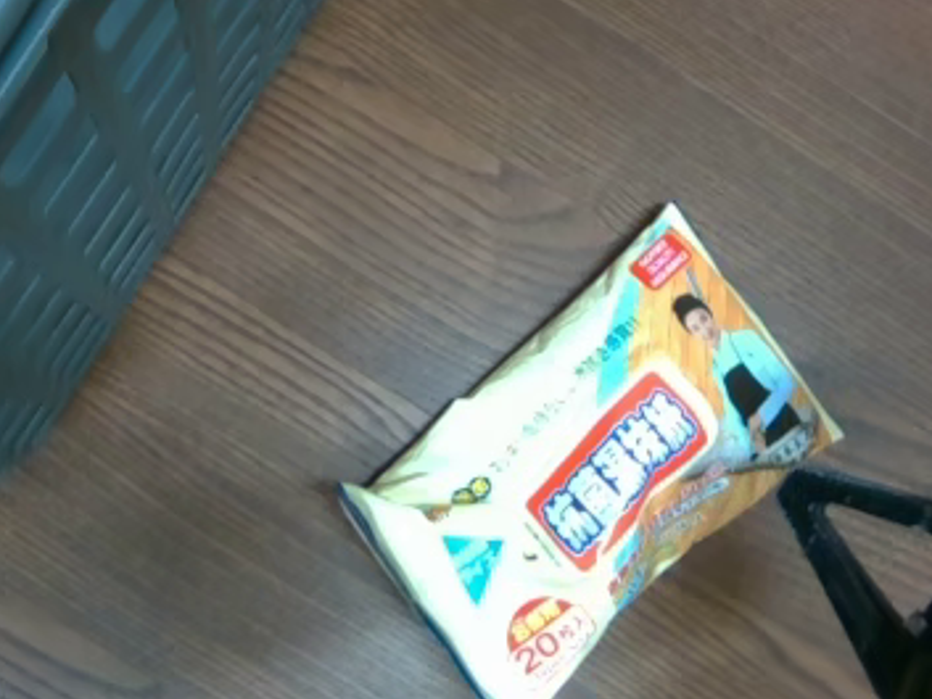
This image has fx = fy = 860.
length (the packet) = 200 mm.
width of the packet = 114 mm.
the packet distance to camera = 376 mm.
